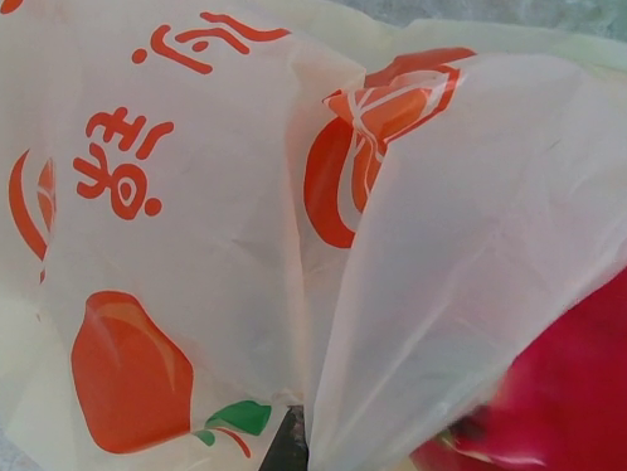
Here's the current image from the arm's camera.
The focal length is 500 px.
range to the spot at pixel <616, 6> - 303 millimeters.
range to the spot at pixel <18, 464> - 241 millimeters.
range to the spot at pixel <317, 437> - 76 millimeters.
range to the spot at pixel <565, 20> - 298 millimeters.
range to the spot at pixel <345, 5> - 282 millimeters.
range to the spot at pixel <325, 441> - 75 millimeters.
